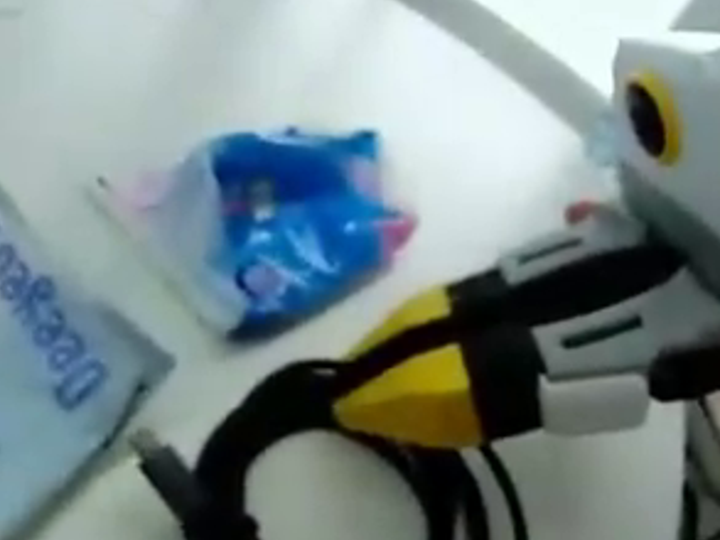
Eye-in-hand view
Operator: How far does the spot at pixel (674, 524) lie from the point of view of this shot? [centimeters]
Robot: Roughly 26.2 cm.
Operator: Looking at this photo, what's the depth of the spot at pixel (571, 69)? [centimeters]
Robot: Around 200.8 cm.
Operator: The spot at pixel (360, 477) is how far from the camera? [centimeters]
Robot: The depth is 16.1 cm.
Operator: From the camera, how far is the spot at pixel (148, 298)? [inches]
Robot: Around 6.6 in.
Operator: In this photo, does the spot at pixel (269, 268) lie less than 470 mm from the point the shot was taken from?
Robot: yes
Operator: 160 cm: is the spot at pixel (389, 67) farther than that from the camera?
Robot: no
